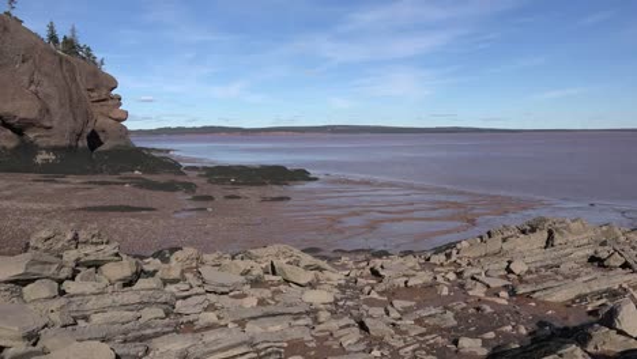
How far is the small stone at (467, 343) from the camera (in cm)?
868.0
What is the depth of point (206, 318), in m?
9.008
